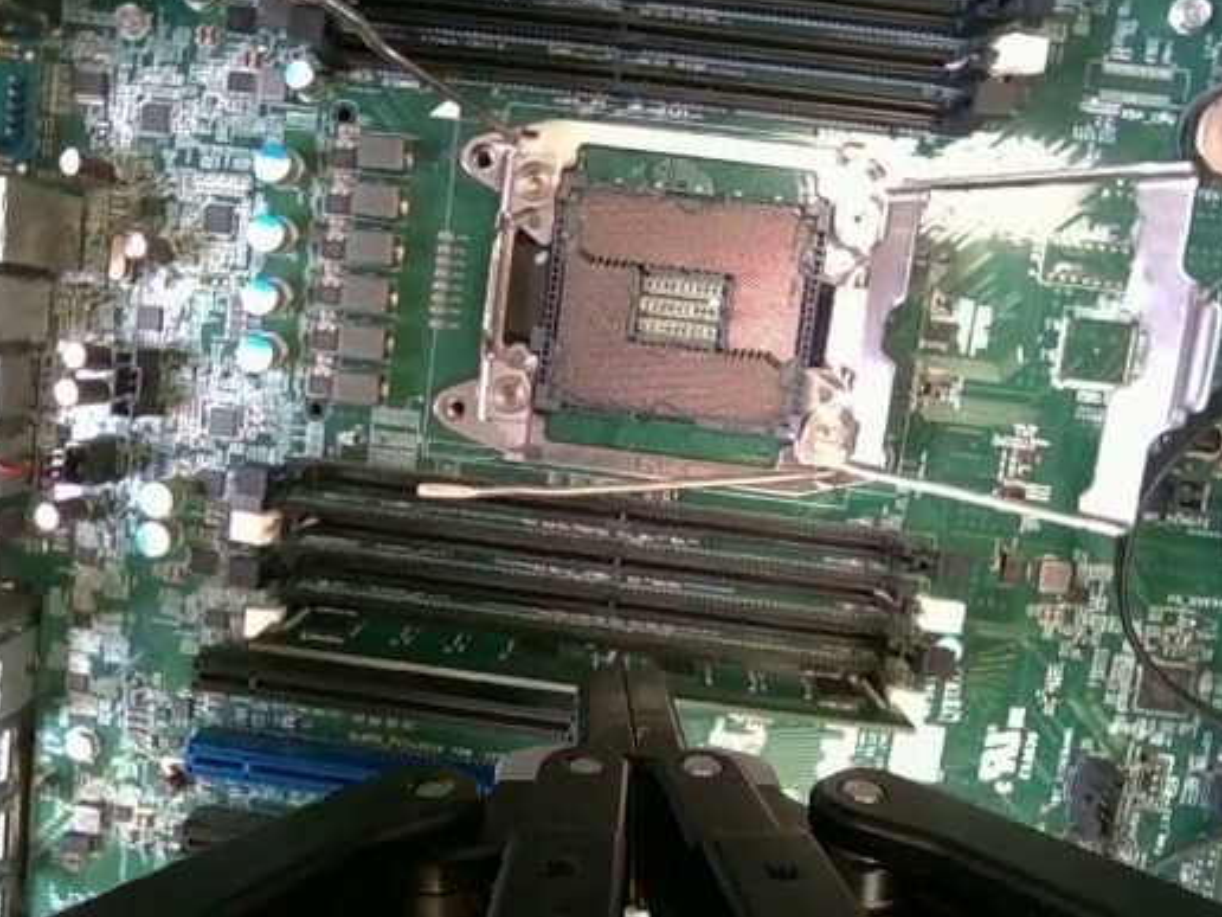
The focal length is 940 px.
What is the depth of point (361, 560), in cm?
21.4
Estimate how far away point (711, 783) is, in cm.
10.8
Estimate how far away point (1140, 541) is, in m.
0.207
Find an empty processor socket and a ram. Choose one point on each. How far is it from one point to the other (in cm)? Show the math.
Empty processor socket: at (659, 306), depth ~ 20.7 cm
Ram: at (574, 645), depth ~ 21.2 cm
Offset in the image plane ~ 7.9 cm
Depth offset = 21.2 - 20.7 = 0.5 cm
Distance = sqrt(offset in the image plane**2 + depth offset**2) = sqrt(7.9**2 + 0.5**2) = 7.9 cm
